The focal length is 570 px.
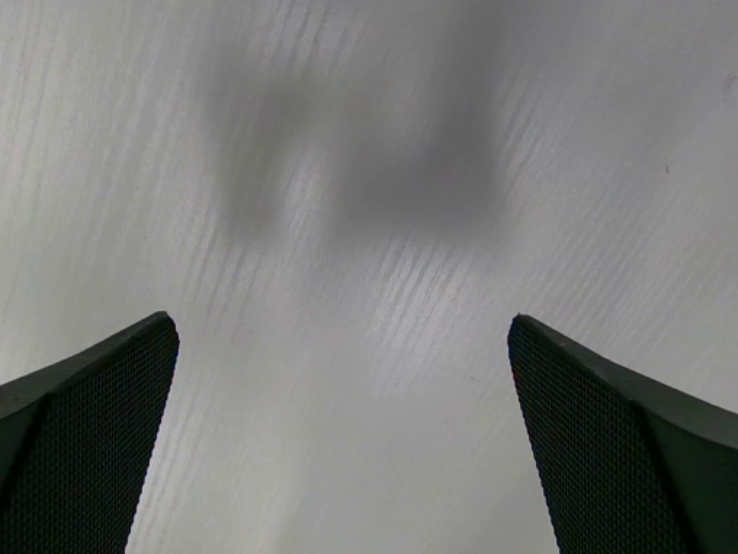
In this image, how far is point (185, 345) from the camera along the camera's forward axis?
0.201 metres

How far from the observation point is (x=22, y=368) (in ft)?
0.676

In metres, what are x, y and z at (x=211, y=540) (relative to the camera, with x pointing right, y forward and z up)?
(-0.068, 0.245, -0.113)

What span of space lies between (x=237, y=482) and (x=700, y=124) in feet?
0.677

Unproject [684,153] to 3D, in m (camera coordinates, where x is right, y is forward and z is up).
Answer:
(0.094, 0.170, 0.037)

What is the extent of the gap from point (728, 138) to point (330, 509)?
0.195m

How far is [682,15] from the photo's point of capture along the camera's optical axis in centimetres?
15.3

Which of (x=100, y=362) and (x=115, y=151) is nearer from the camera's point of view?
(x=100, y=362)

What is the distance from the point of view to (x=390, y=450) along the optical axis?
22.1 cm

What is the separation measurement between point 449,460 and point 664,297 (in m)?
0.098

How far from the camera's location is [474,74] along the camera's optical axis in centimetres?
16.0

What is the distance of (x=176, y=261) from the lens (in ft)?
0.611

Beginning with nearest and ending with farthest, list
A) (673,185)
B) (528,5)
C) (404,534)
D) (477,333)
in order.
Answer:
1. (528,5)
2. (673,185)
3. (477,333)
4. (404,534)

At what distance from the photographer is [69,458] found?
92 millimetres

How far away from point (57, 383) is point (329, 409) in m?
0.130

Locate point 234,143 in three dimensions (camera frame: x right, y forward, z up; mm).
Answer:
(-41, 169, 40)

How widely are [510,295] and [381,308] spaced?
4.3cm

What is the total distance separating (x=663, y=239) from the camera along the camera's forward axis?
182mm

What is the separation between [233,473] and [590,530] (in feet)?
0.527

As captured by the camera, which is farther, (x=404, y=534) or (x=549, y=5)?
(x=404, y=534)

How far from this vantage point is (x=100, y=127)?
16.7cm

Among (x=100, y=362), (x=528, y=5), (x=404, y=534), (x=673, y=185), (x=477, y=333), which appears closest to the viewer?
(x=100, y=362)

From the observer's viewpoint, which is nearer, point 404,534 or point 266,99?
point 266,99
